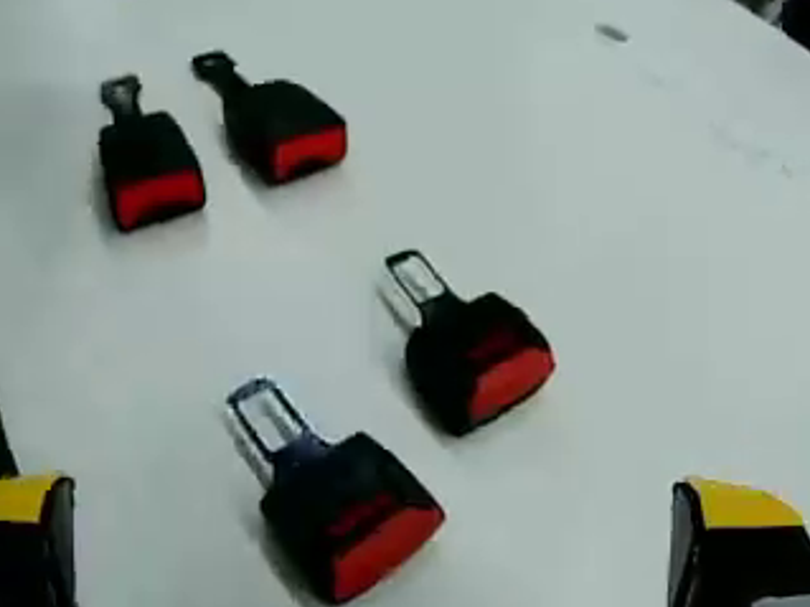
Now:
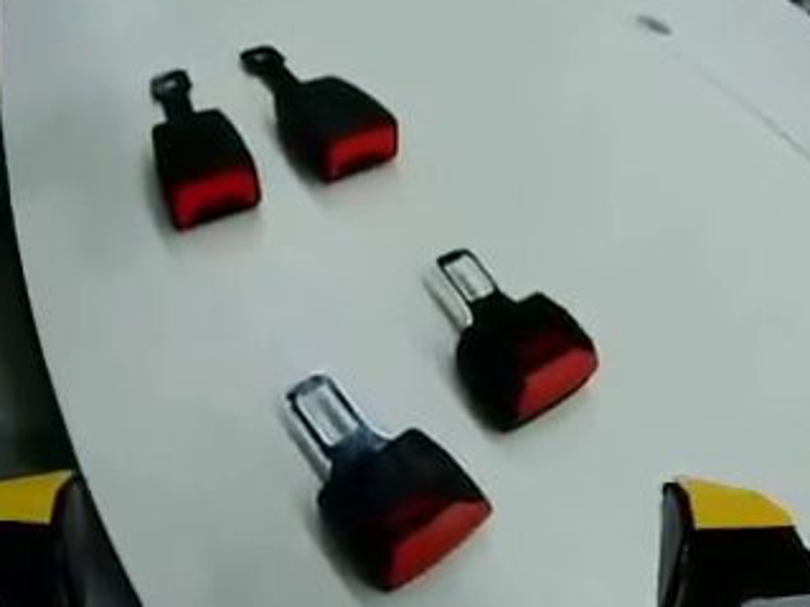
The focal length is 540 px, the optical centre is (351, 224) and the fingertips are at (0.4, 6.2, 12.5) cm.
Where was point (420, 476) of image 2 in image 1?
[368, 482]
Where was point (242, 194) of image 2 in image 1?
[187, 196]
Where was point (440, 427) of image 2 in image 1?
[388, 432]
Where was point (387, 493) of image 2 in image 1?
[334, 500]
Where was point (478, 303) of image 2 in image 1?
[428, 304]
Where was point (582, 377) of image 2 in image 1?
[538, 379]
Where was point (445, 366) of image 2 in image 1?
[393, 370]
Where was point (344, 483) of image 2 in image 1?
[287, 490]
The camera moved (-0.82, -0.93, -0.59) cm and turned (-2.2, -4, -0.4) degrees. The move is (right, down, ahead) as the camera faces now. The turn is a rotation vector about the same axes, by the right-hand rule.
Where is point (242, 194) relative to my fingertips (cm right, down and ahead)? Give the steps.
Match in image 1: (187, 196)
Lens distortion: small
Without the rotation = (187, 196) rotated by (2.2, 4, 0.4) degrees = (227, 175)
Shift in y = 175 − 194 = -19 px
Pixels from centre = 175 − 224 = -49 px
Depth = (focal length × move down − pixels from centre × move ahead) / shift = (540 × (-0.93) − (-49) × (-0.59)) / (-19) = (-502.2 − 28.91) / (-19) = -531.11 / (-19) = 28.0 cm
Right of the camera = (x − centre x) × depth / focal length = (242 − 351) × 28.0 / 540 = -5.7 cm
Down from the camera = (y − centre y) × depth / focal length = (194 − 224) × 28.0 / 540 = -1.6 cm
Offset = (right, down, depth) − fingertips = (-5.7, -1.6, 28.0) − (0.4, 6.2, 12.5) = (-6.1, -7.8, 15.5) cm
If I closed now, would that point be between the fingertips? no
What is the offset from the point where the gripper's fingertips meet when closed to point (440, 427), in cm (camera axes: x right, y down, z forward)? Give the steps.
Match in image 1: (388, 432)
Lens distortion: too large to triangulate
Estimated depth ≈ 21.7 cm
Right of the camera ≈ 3.8 cm
Down from the camera ≈ 8.7 cm
Offset = (right, down, depth) − fingertips = (3.8, 8.7, 21.7) − (0.4, 6.2, 12.5) = (3.4, 2.5, 9.2) cm
If I closed now, would that point be between the fingertips? no
